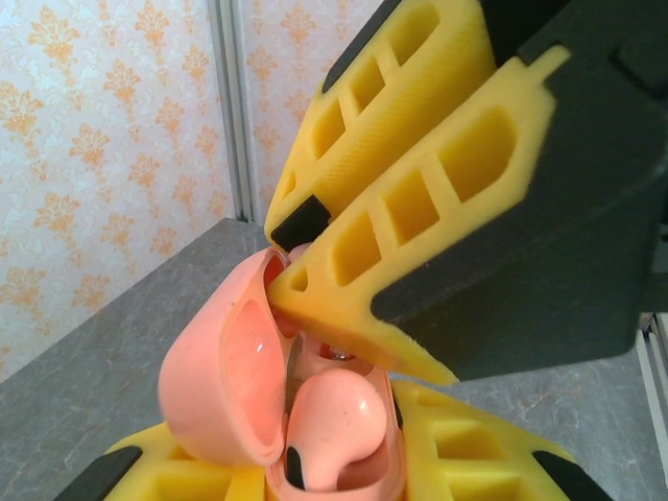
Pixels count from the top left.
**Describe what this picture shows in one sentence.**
Yellow and black gripper fingers are around an open pink case holding a pink earbud-like piece, with a grey surface and a patterned wall behind.

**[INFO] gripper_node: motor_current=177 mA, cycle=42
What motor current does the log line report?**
The log line reports a motor current of 177 mA.

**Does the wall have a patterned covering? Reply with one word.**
Yes

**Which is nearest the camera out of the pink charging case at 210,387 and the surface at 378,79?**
The pink charging case at 210,387

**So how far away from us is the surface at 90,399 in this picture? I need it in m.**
Around 0.467 m

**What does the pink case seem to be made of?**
It seems to be made of smooth, glossy plastic.

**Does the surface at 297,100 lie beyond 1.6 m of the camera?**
No

